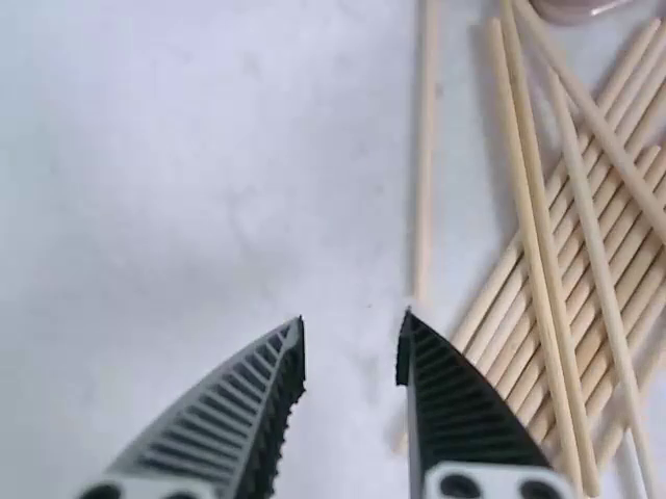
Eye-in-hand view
| the single chopstick at <421, 156> depth estimate (inches) | 7.8 |
| measured distance the point at <273, 88> to the single chopstick at <421, 156> (inches) | 2.8 |
| range to the point at <18, 296> (inches) | 9.0 |
| depth to the point at <273, 88> (inches) | 8.2 |
| the point at <368, 45> z-depth (inches) | 7.9 |
| depth to the point at <262, 268> (inches) | 8.2 |
| true distance the point at <610, 199> to the point at <262, 268> (inches) | 5.8 |
